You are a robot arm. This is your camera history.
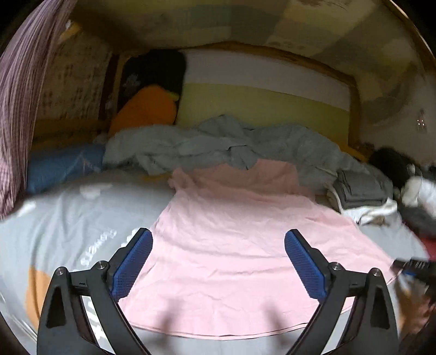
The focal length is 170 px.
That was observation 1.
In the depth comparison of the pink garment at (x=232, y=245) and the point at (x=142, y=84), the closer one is the pink garment at (x=232, y=245).
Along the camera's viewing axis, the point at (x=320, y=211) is 35 cm out.
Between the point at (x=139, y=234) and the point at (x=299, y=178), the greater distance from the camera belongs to the point at (x=299, y=178).
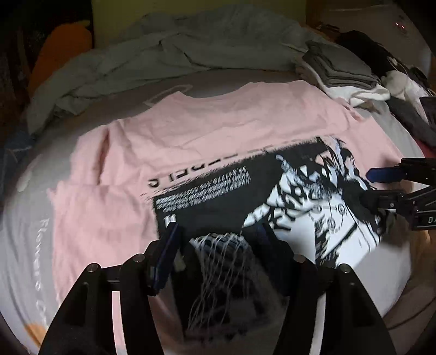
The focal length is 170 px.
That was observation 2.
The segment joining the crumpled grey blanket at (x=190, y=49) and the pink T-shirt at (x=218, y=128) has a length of 37 cm.
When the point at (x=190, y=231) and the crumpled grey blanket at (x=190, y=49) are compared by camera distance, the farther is the crumpled grey blanket at (x=190, y=49).
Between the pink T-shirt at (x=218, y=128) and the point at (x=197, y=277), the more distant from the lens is the pink T-shirt at (x=218, y=128).
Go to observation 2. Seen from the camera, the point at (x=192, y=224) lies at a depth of 12 cm.
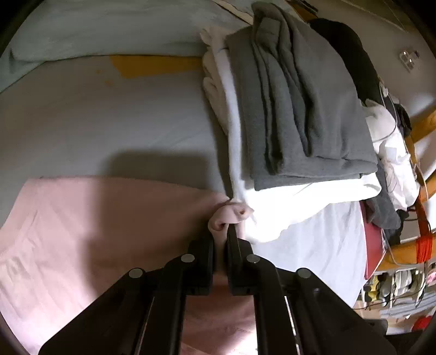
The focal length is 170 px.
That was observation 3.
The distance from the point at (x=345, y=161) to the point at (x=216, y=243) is 10 cm.
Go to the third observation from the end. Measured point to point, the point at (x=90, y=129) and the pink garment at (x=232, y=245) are 110 cm apart.
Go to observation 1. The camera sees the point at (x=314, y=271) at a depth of 6 cm.
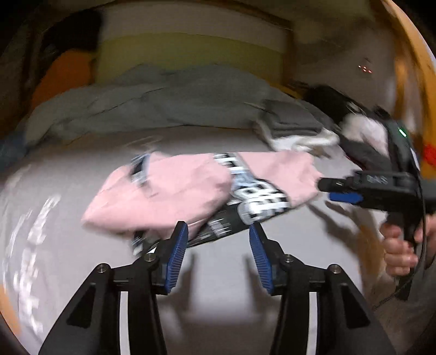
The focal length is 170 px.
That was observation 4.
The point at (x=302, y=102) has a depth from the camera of 73 cm.
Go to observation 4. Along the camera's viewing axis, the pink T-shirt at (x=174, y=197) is 17 cm out.
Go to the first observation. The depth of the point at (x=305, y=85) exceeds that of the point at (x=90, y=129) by 17 cm.
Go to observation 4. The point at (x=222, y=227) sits 17 cm from the camera.
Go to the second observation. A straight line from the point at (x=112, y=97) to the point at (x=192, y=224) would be 47 cm long.
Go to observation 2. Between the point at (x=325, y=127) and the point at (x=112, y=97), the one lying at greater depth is the point at (x=112, y=97).
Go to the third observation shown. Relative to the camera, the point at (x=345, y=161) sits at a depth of 9 cm.
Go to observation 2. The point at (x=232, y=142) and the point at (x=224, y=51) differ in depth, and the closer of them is the point at (x=232, y=142).
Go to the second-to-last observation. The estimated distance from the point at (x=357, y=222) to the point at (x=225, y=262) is 27 cm.
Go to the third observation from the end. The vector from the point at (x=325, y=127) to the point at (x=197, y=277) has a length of 24 cm.
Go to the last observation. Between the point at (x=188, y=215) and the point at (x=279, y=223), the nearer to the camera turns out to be the point at (x=188, y=215).
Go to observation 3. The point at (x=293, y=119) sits 8 cm from the camera.
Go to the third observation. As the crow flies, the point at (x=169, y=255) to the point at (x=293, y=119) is 11 cm.
